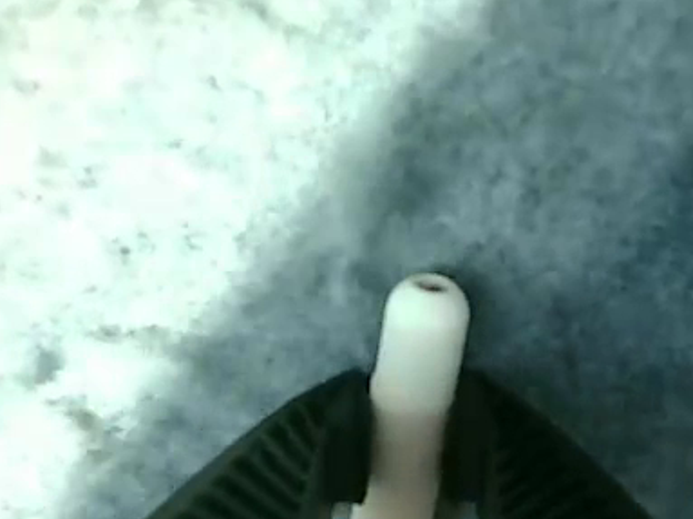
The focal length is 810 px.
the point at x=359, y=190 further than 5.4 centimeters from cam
yes
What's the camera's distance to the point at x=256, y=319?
11.6 centimeters
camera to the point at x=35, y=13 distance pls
9.9 centimeters
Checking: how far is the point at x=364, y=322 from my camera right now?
11.5 centimeters
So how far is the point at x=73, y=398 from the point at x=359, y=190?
5.1 centimeters
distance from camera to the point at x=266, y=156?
10.5 centimeters
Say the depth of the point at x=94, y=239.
11.1 centimeters
